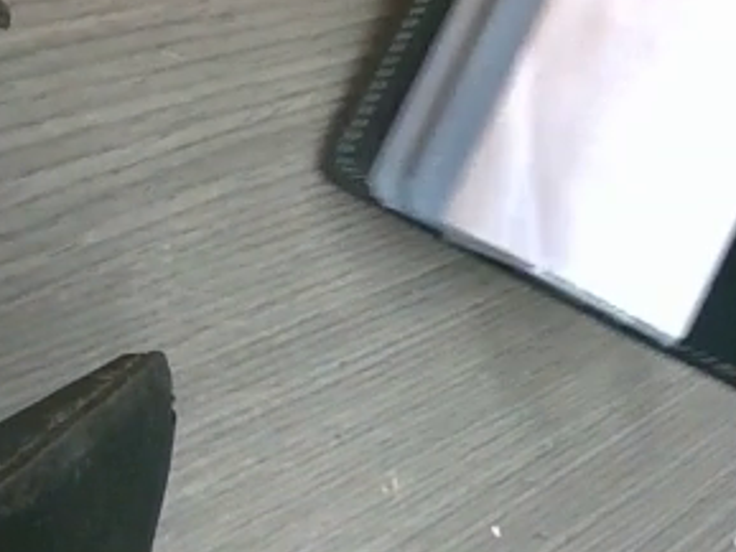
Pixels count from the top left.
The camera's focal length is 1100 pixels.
Input: Please compare the point at (3,487) and the point at (148,454) and say which is nearer to the camera. Reply in plain English.
Output: From the camera's viewpoint, the closer of the point at (3,487) and the point at (148,454) is the point at (3,487).
Input: I wonder if the point at (615,423) is further away from the camera than the point at (502,118).
Output: yes
Input: Along the viewing direction, how far away is the point at (291,431)? Reply in plain English.
Output: The camera is separated from the point at (291,431) by 22.1 centimetres.
